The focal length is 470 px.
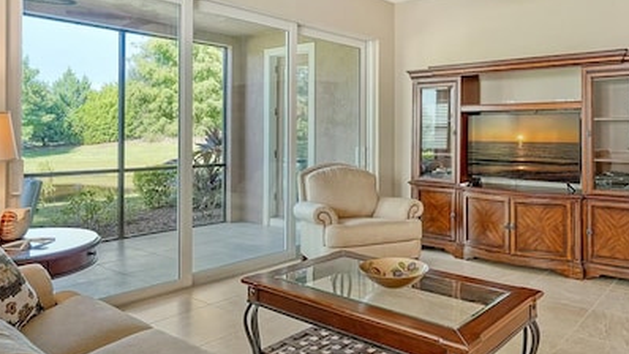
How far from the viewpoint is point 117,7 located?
367 centimetres

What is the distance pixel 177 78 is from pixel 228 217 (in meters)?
1.33

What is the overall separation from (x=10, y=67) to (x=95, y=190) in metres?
1.00

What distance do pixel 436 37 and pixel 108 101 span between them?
3.53 m

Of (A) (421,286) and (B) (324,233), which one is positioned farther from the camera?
(B) (324,233)

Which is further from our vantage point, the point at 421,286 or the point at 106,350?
the point at 421,286

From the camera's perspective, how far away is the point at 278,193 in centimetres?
487

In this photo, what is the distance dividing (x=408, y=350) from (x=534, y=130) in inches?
129

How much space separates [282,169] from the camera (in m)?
4.83

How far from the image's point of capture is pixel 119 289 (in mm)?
3765

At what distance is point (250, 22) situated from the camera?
14.6 ft

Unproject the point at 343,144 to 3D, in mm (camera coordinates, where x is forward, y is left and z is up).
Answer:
(5491, -358, 383)

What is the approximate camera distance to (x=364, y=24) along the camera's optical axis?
210 inches

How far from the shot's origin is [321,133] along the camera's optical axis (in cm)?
521

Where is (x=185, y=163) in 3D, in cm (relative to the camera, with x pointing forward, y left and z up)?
(403, 101, 12)

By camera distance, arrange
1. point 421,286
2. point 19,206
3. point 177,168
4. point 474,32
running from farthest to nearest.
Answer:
point 474,32
point 177,168
point 19,206
point 421,286

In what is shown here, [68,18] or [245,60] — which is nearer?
[68,18]

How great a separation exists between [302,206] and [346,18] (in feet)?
7.32

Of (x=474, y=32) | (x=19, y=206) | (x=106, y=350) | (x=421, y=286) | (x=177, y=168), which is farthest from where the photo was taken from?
(x=474, y=32)

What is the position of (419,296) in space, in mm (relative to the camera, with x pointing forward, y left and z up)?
(2292, -516, -574)

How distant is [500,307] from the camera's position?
2043mm

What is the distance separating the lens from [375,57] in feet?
18.4

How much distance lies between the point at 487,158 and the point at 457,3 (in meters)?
1.83
